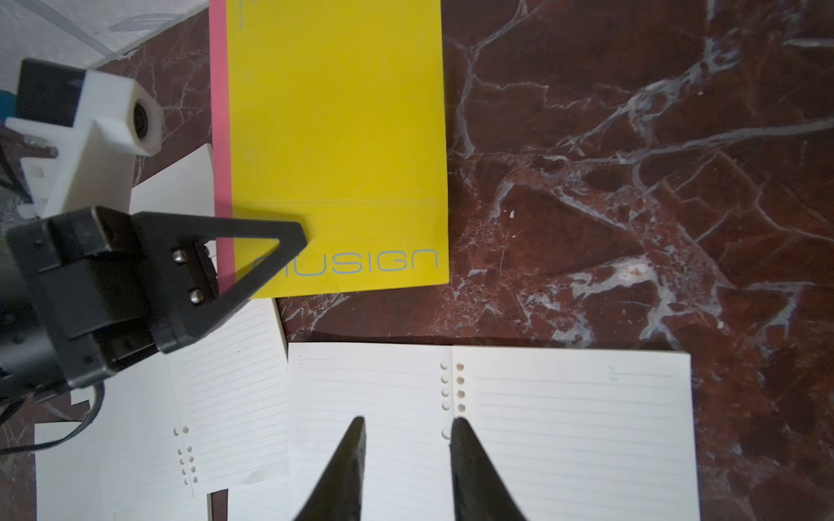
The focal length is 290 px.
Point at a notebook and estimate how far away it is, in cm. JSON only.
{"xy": [580, 418], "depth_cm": 20.2}
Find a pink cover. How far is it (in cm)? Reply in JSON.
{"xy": [218, 51], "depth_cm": 17.6}
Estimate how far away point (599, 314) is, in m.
0.205
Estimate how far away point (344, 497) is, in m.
0.064
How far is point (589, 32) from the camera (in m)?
0.212
